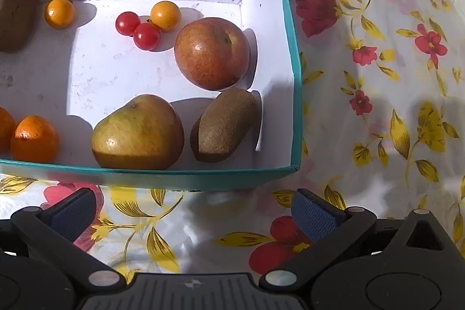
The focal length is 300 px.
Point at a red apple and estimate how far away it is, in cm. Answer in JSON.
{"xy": [212, 48], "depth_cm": 24.0}
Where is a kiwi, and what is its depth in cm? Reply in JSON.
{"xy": [227, 118], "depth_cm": 22.9}
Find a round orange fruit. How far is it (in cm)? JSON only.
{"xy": [35, 140], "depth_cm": 22.4}
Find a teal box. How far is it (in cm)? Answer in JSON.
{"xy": [73, 75], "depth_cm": 28.1}
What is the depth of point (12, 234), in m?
0.07
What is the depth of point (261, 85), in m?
0.25
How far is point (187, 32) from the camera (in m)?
0.25
